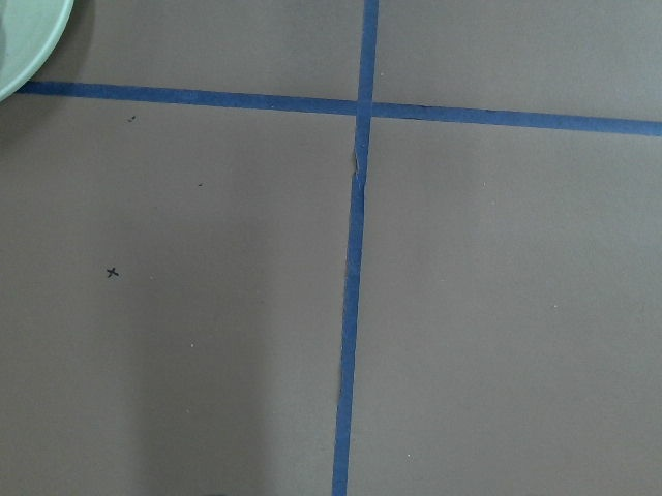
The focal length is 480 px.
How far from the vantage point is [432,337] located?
33.8 centimetres

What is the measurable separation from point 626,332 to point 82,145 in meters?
0.406

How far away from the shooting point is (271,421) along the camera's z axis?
13.20 inches

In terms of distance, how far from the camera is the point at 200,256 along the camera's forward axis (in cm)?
33.4

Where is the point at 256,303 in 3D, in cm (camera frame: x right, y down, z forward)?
(-5.3, 4.0, 33.5)

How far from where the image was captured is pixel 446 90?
1.106ft

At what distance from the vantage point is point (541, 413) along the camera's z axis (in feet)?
1.115

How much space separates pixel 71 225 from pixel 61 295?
0.049 meters

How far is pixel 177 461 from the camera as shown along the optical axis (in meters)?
0.334

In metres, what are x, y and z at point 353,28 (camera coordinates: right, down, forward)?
(0.015, -0.153, 0.336)

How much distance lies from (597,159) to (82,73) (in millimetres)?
367

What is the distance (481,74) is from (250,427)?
0.297m

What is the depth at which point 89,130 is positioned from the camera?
1.087 feet

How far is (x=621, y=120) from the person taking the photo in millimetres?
340

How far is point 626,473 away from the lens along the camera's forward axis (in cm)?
34.1

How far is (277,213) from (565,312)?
0.707ft

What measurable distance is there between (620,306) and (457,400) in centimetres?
13.4

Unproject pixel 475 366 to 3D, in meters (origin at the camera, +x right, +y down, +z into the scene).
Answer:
(0.101, 0.085, 0.339)
